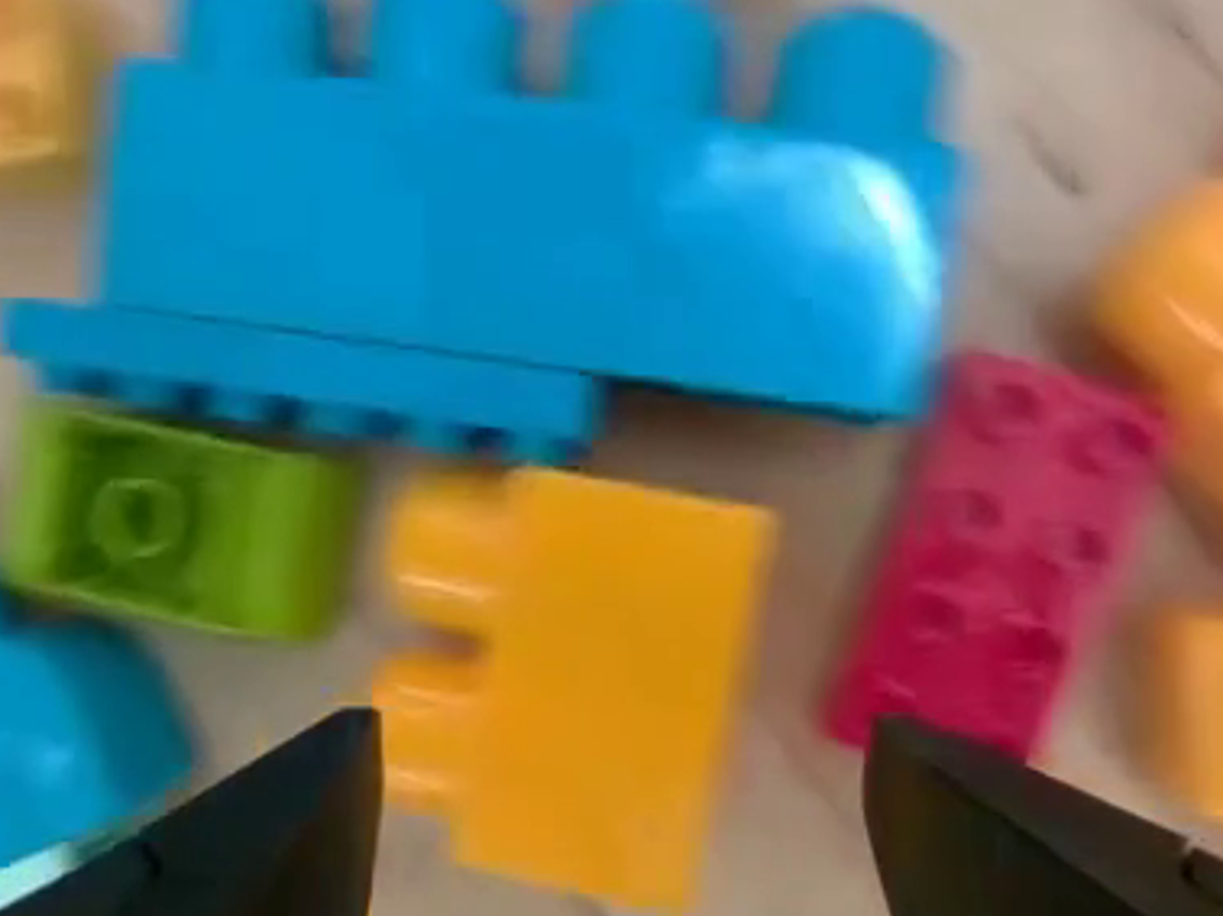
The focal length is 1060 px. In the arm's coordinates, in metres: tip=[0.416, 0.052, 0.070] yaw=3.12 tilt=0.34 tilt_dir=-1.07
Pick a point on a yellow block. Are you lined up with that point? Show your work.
Yellow block: at (577, 668)
Where the gripper would land: (656, 678)
Offset right in the image ≈ -0.012 m
Offset up in the image ≈ 0.001 m
Image right, in the arm's axes = (cos(yaw), sin(yaw)) = (cos(3.12), sin(3.12)) = (-1.000, 0.022)
Image up, in the arm's axes = (-sin(yaw), cos(yaw)) = (-0.022, -1.000)
Move = offset right × image right + offset up × image up = -0.012 × (-1.000, 0.022) + 0.001 × (-0.022, -1.000) = (0.012, -0.001) m
New position = tip + move = (0.416, 0.052) + (0.012, -0.001) = (0.428, 0.051) m
Length of the move = √(0.012² + (-0.001)²) = 0.012 m
Lined up (within 0.02 m)? 0.012 < 0.02, so yes
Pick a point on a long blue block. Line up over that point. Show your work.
Long blue block: at (499, 215)
Where the gripper would land: (656, 678)
Offset right in the image ≈ -0.024 m
Offset up in the image ≈ 0.067 m
Image right, in the arm's axes = (cos(yaw), sin(yaw)) = (cos(3.12), sin(3.12)) = (-1.000, 0.022)
Image up, in the arm's axes = (-sin(yaw), cos(yaw)) = (-0.022, -1.000)
Move = offset right × image right + offset up × image up = -0.024 × (-1.000, 0.022) + 0.067 × (-0.022, -1.000) = (0.023, -0.068) m
New position = tip + move = (0.416, 0.052) + (0.023, -0.068) = (0.439, -0.016) m
Length of the move = √(0.023² + (-0.068)²) = 0.072 m
Lined up before moving (within 0.02 m)? 0.072 ≥ 0.02, so no
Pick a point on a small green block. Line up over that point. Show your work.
Small green block: at (173, 522)
Where the gripper would land: (656, 678)
Offset right in the image ≈ -0.082 m
Offset up in the image ≈ 0.022 m
Image right, in the arm's axes = (cos(yaw), sin(yaw)) = (cos(3.12), sin(3.12)) = (-1.000, 0.022)
Image up, in the arm's axes = (-sin(yaw), cos(yaw)) = (-0.022, -1.000)
Move = offset right × image right + offset up × image up = -0.082 × (-1.000, 0.022) + 0.022 × (-0.022, -1.000) = (0.082, -0.024) m
New position = tip + move = (0.416, 0.052) + (0.082, -0.024) = (0.498, 0.028) m
Length of the move = √(0.082² + (-0.024)²) = 0.085 m
Lined up before moving (within 0.02 m)? 0.085 ≥ 0.02, so no
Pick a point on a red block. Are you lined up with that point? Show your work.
Red block: at (998, 535)
Where the gripper would land: (656, 678)
Offset right in the image ≈ 0.050 m
Offset up in the image ≈ 0.021 m
Image right, in the arm's axes = (cos(yaw), sin(yaw)) = (cos(3.12), sin(3.12)) = (-1.000, 0.022)
Image up, in the arm's axes = (-sin(yaw), cos(yaw)) = (-0.022, -1.000)
Move = offset right × image right + offset up × image up = 0.050 × (-1.000, 0.022) + 0.021 × (-0.022, -1.000) = (-0.050, -0.020) m
New position = tip + move = (0.416, 0.052) + (-0.050, -0.020) = (0.366, 0.032) m
Length of the move = √((-0.050)² + (-0.020)²) = 0.054 m
Lined up (within 0.02 m)? 0.054 ≥ 0.02, so no
